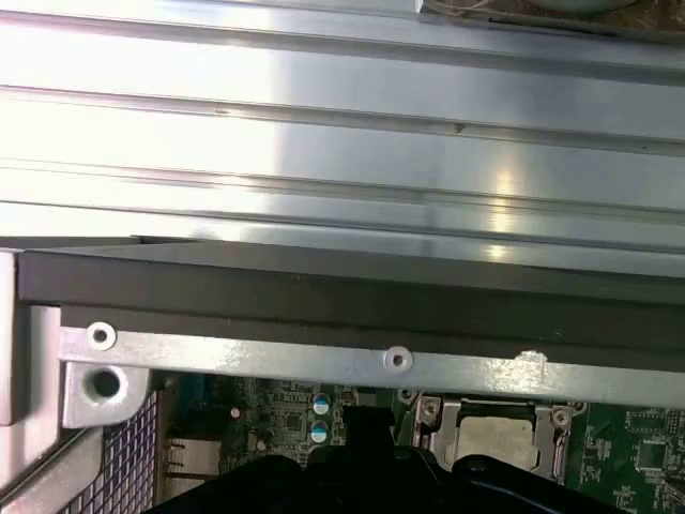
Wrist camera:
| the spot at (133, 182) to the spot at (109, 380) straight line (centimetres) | 18.8 |
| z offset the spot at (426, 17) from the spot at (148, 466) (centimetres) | 5.8 |
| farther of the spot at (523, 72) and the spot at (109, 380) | spot at (523, 72) |
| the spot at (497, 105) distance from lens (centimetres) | 24.7 |
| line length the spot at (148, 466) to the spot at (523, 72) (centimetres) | 28.4 |
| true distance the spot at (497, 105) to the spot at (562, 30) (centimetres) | 5.8 |
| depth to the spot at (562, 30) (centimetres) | 24.4 |
